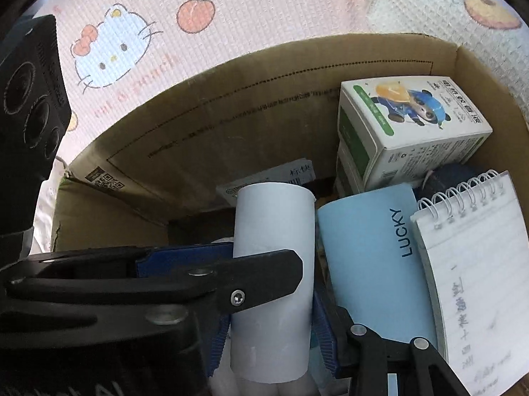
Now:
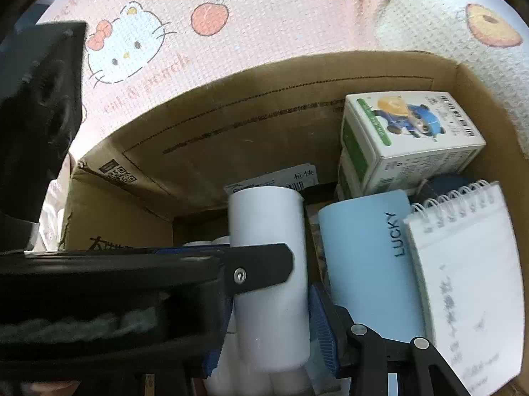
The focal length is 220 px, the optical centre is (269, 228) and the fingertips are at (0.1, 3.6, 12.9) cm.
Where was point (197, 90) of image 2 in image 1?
[180, 86]
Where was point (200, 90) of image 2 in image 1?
[183, 85]
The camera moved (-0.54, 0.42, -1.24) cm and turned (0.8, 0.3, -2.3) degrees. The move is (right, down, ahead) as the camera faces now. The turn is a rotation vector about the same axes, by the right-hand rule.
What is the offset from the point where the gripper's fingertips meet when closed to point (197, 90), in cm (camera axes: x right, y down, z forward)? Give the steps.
Match in image 1: (180, 86)
Lens distortion: too large to triangulate
Depth by eye ≈ 11.4 cm
Right of the camera ≈ -4.6 cm
Down from the camera ≈ -8.8 cm
Offset = (right, down, depth) - fingertips = (-4.6, -8.8, 11.4) - (0.1, 3.6, 12.9) = (-4.7, -12.4, -1.5) cm
Would the fingertips close on that exact spot? no
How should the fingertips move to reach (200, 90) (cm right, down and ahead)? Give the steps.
Match in image 1: (183, 85)
Lens distortion: too large to triangulate
Depth by eye ≈ 11.3 cm
Right of the camera ≈ -4.4 cm
Down from the camera ≈ -8.7 cm
Offset = (right, down, depth) - fingertips = (-4.4, -8.7, 11.3) - (0.1, 3.6, 12.9) = (-4.5, -12.3, -1.6) cm
Would the fingertips close on that exact spot? no
